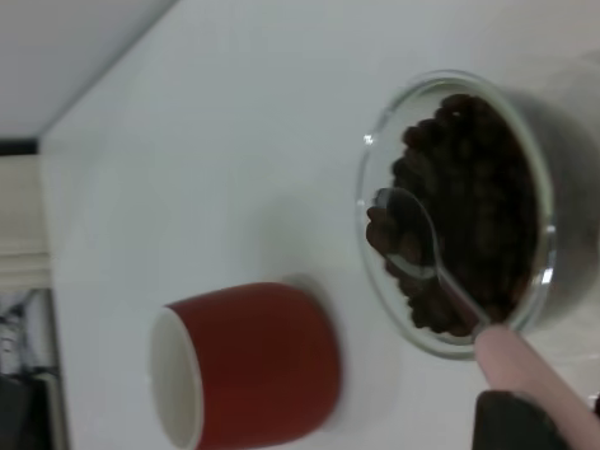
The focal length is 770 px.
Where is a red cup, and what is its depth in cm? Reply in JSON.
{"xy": [243, 359], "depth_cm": 39.8}
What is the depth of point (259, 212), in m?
0.50
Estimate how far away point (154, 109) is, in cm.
64.8
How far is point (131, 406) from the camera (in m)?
0.77
